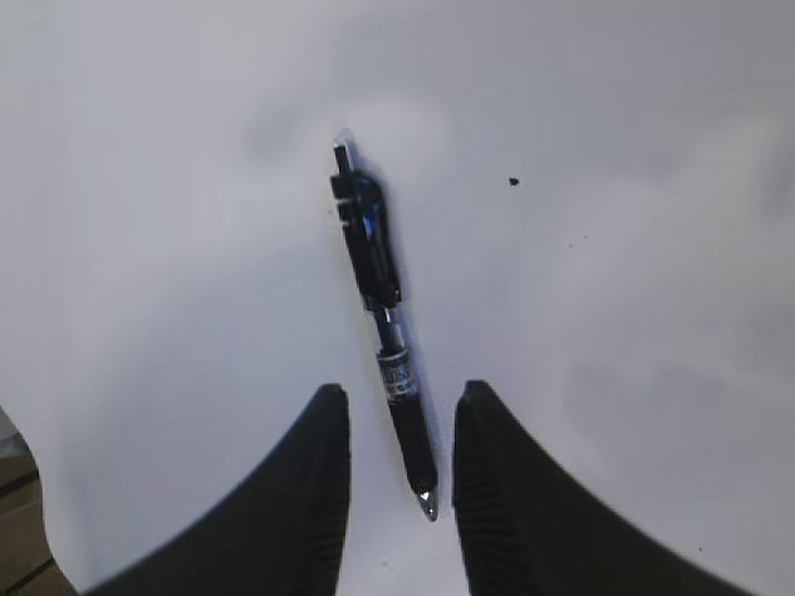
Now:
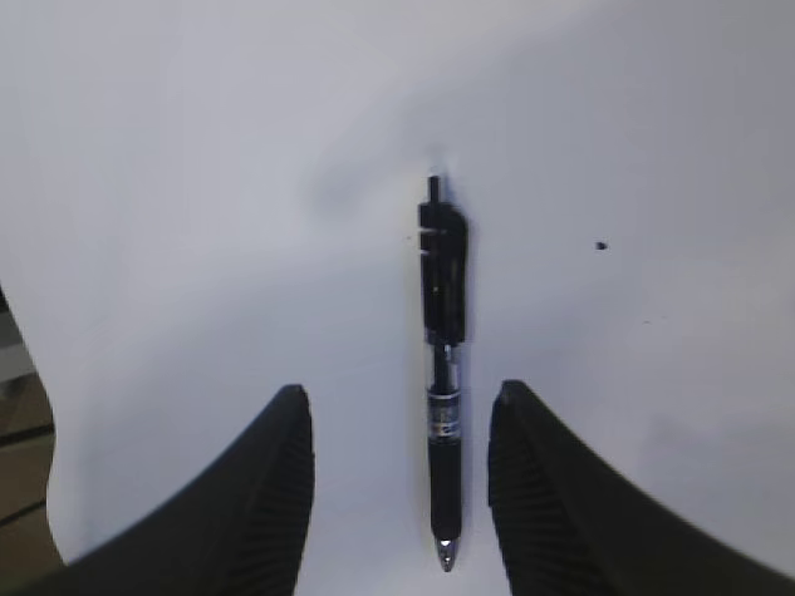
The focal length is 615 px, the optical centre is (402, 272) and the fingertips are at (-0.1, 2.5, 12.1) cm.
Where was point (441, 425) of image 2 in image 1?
[395, 385]
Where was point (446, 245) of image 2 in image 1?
[363, 212]
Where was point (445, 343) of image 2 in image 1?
[383, 306]
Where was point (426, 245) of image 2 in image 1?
[345, 216]
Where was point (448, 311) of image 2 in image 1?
[381, 275]
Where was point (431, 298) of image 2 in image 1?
[361, 265]
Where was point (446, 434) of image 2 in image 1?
[402, 392]
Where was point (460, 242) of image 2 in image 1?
[377, 206]
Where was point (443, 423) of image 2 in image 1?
[397, 382]
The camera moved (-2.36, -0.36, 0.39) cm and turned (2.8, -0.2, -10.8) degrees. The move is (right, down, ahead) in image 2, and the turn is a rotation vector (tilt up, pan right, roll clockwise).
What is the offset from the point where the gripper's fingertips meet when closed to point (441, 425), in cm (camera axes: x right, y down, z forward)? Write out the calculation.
Match in image 1: (395, 385)
Lens distortion: small
Corrected for the turn = (395, 385) rotated by (-2.8, 0.2, 10.8) degrees = (373, 413)
Disparity in x = 373 - 441 = -68 px
Pixels from centre = 373 - 402 = -29 px
Depth = (focal length * move right - pixels from centre * move ahead) / disparity = (615 * (-2.36) - (-29) * 0.39) / (-68) = (-1451.4 - (-11.31)) / (-68) = -1440.09 / (-68) = 21.2 cm
Right of the camera = (x - centre x) * depth / focal length = (441 - 402) * 21.2 / 615 = 1.3 cm
Down from the camera = (y - centre y) * depth / focal length = (425 - 272) * 21.2 / 615 = 5.3 cm
Offset = (right, down, depth) - fingertips = (1.3, 5.3, 21.2) - (-0.1, 2.5, 12.1) = (1.4, 2.8, 9.1) cm
Would closing now pinch that exact spot? no
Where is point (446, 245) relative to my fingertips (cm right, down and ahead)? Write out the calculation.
Match in image 1: (363, 212)
Lens distortion: small
Corrected for the turn = (363, 212) rotated by (-2.8, 0.2, 10.8) degrees = (374, 236)
Disparity in x = 374 - 446 = -72 px
Pixels from centre = 374 - 402 = -28 px
Depth = (focal length * move right - pixels from centre * move ahead) / disparity = (615 * (-2.36) - (-28) * 0.39) / (-72) = (-1451.4 - (-10.92)) / (-72) = -1440.48 / (-72) = 20.0 cm
Right of the camera = (x - centre x) * depth / focal length = (446 - 402) * 20.0 / 615 = 1.4 cm
Down from the camera = (y - centre y) * depth / focal length = (245 - 272) * 20.0 / 615 = -0.9 cm
Offset = (right, down, depth) - fingertips = (1.4, -0.9, 20.0) - (-0.1, 2.5, 12.1) = (1.5, -3.4, 7.9) cm
Would closing now pinch that exact spot? no
